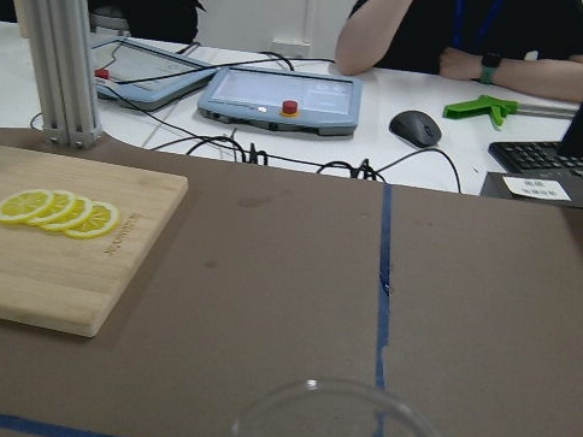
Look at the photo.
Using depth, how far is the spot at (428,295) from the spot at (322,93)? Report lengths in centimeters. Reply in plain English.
~64.1 centimetres
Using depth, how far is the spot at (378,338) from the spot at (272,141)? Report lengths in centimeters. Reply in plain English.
~55.1 centimetres
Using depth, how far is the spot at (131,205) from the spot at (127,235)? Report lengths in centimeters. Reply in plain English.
~5.2 centimetres
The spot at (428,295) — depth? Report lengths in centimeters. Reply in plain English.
About 53.7 centimetres from the camera.
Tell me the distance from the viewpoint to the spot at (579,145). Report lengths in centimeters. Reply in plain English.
Maybe 70.0 centimetres.
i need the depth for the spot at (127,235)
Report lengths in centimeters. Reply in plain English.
I'd estimate 54.3 centimetres.
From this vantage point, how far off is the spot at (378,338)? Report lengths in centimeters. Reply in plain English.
It's 48.6 centimetres away.
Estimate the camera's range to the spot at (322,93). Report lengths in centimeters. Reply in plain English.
It's about 108.8 centimetres away.
